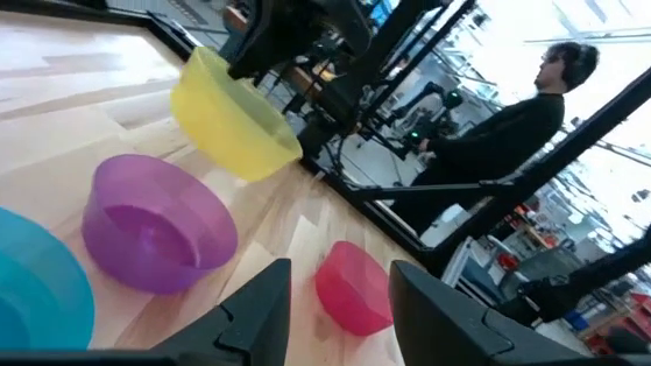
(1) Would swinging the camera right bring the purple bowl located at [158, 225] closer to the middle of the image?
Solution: no
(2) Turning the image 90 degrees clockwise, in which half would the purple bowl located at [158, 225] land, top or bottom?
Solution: top
